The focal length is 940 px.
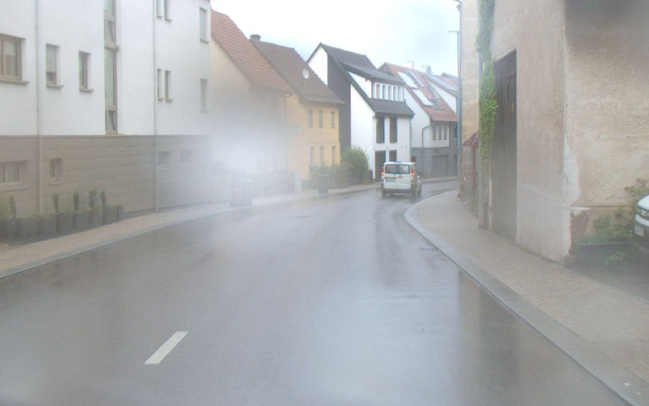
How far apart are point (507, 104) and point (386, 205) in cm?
2973

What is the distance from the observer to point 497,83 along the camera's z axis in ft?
71.4

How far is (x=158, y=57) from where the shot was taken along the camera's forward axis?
1311 inches

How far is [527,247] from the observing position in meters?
17.9

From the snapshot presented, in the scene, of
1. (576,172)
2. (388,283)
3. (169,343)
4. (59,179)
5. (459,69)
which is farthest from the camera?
(459,69)

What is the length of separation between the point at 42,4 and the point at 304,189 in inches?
1374

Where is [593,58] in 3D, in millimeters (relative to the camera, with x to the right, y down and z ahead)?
(4201, -2145, 14410)

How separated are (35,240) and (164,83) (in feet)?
46.0

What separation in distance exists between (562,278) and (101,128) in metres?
18.8

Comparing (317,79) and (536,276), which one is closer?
(536,276)

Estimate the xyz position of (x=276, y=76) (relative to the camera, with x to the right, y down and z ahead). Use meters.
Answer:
(-2.95, -7.31, 56.83)

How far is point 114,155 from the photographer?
29266 millimetres

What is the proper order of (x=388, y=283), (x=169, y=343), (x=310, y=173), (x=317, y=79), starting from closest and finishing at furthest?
1. (x=169, y=343)
2. (x=388, y=283)
3. (x=310, y=173)
4. (x=317, y=79)

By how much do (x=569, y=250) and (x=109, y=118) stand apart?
1848cm

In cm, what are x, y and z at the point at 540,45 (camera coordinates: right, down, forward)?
(389, -269, 1662)

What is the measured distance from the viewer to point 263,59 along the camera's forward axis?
58070mm

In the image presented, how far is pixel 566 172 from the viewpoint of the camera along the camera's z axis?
48.4 ft

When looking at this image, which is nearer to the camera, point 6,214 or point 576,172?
point 576,172

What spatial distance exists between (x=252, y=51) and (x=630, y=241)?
44.5 metres

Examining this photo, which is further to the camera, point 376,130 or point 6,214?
point 376,130

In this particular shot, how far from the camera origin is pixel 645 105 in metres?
14.4

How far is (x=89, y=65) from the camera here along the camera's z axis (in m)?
27.6

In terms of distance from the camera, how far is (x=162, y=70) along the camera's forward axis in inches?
1351
